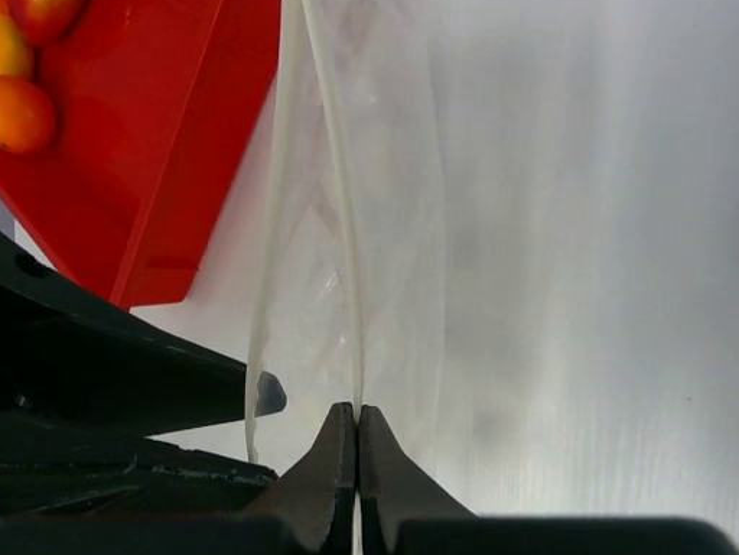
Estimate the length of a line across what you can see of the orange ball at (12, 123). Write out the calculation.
Physical size ≈ 7.2 cm
Edge pixels: (12, 77), (12, 152)
Apparent size = 152 − 77 = 75 px
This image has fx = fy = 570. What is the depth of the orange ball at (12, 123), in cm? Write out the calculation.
Depth = focal length × physical size ÷ apparent size = 570 × 7.2 ÷ 75 = 54.7 cm
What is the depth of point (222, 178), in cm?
44.0
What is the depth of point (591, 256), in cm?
29.8
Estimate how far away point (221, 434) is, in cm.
48.3
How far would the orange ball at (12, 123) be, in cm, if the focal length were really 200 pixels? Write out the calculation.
Depth = focal length × physical size ÷ apparent size = 200 × 7.2 ÷ 75 = 19.2 cm
